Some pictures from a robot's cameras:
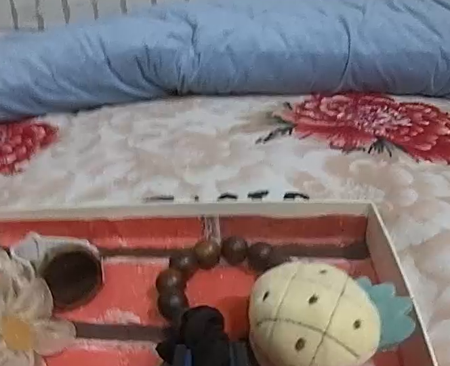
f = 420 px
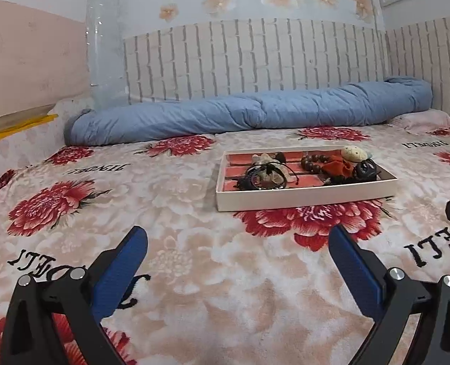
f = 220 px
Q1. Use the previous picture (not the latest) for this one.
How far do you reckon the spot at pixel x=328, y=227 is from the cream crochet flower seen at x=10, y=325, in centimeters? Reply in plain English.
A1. The distance of the spot at pixel x=328, y=227 from the cream crochet flower seen at x=10, y=325 is about 22.7 centimeters.

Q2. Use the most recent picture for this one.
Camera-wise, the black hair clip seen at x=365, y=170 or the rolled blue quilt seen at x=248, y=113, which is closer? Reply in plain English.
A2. Comparing the black hair clip seen at x=365, y=170 and the rolled blue quilt seen at x=248, y=113, the smaller distance from the camera belongs to the black hair clip.

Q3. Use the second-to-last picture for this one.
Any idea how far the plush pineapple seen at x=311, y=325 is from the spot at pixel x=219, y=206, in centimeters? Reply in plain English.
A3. Taking depth into account, the plush pineapple seen at x=311, y=325 and the spot at pixel x=219, y=206 are 17.1 centimeters apart.

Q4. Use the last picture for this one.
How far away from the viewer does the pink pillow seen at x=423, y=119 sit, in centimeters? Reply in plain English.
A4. The pink pillow seen at x=423, y=119 lies at roughly 70.4 centimeters from the camera.

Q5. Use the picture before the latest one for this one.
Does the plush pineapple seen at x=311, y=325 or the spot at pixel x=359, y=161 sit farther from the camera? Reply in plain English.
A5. Of the two, the plush pineapple seen at x=311, y=325 and the spot at pixel x=359, y=161, the farther is the spot at pixel x=359, y=161.

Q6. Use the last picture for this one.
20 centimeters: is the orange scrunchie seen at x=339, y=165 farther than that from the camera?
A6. Yep.

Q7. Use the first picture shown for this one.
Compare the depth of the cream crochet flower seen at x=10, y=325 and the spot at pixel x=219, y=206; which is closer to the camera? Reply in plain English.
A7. Depth-wise, of the cream crochet flower seen at x=10, y=325 and the spot at pixel x=219, y=206, the nearer is the cream crochet flower seen at x=10, y=325.

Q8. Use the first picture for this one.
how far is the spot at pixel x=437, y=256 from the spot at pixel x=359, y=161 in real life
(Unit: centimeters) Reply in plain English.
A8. The 3D distance between the spot at pixel x=359, y=161 and the spot at pixel x=437, y=256 comes to 15.6 centimeters.

